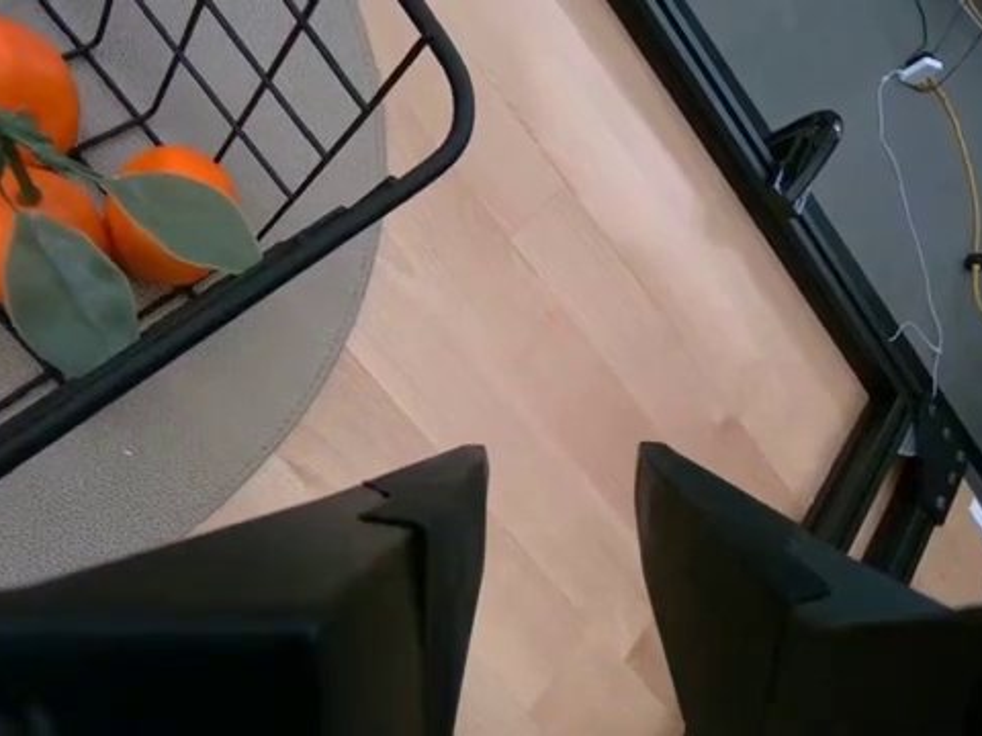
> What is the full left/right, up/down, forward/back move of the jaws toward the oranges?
163 millimetres to the left, then 68 millimetres up, then 124 millimetres forward
